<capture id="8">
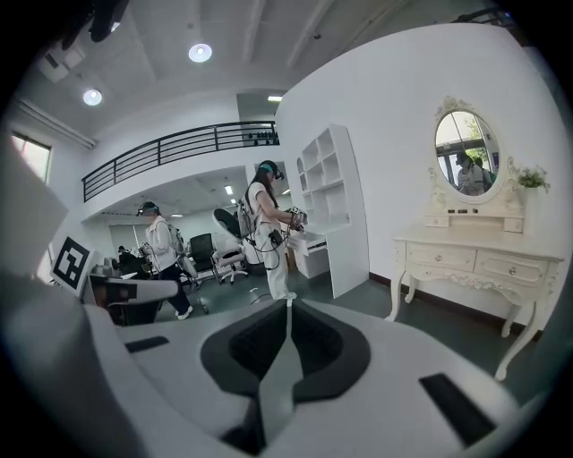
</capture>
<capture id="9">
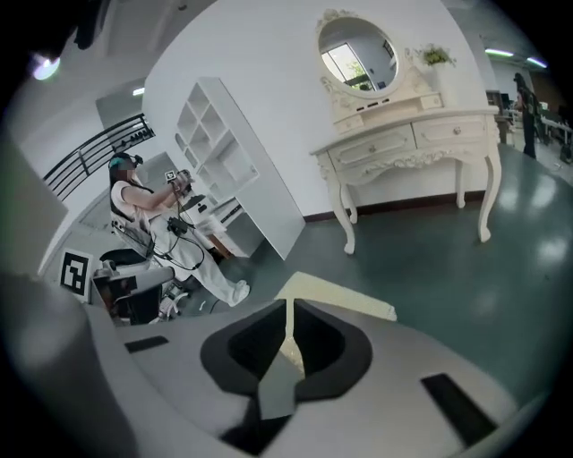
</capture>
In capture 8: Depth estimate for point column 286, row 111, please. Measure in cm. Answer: 235 centimeters
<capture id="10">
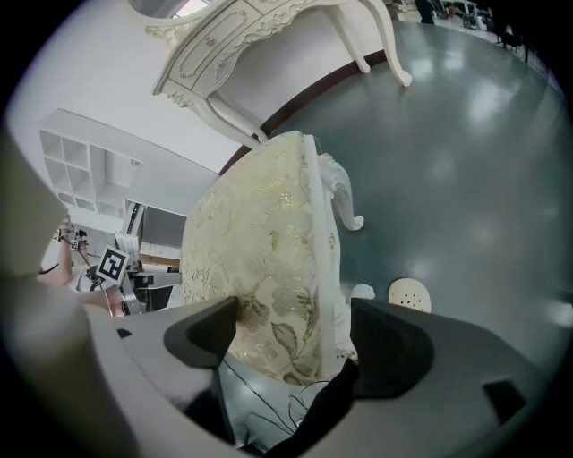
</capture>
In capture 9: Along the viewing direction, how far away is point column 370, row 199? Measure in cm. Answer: 107 centimeters
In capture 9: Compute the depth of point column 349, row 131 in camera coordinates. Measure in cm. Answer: 67 centimeters
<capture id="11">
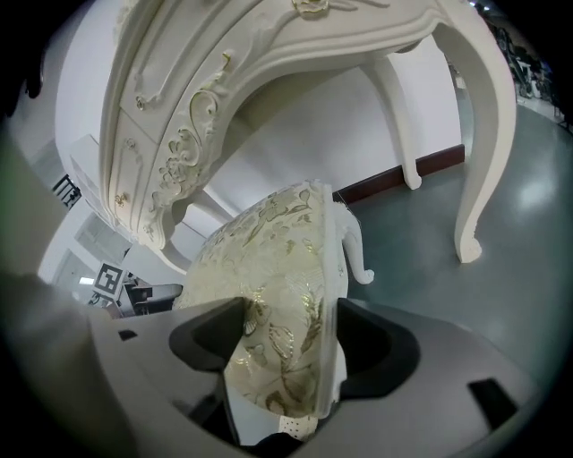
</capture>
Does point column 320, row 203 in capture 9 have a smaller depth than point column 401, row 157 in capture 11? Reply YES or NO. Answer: NO
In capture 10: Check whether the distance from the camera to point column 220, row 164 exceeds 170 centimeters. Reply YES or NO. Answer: NO
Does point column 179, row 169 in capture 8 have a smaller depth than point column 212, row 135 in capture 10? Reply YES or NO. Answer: NO
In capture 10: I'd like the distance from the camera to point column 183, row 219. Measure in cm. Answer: 130 centimeters
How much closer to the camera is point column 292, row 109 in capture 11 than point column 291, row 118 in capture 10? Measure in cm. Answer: 44 centimeters
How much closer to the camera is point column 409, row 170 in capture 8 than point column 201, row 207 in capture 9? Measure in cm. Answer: 110 centimeters
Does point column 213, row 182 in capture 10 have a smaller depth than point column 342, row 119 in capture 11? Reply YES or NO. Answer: NO
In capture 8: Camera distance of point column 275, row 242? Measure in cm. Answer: 129 centimeters
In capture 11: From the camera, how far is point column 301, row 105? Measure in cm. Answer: 39 centimeters
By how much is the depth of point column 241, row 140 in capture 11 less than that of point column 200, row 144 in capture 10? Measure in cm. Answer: 44 centimeters
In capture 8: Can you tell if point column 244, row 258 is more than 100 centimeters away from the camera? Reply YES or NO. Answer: YES
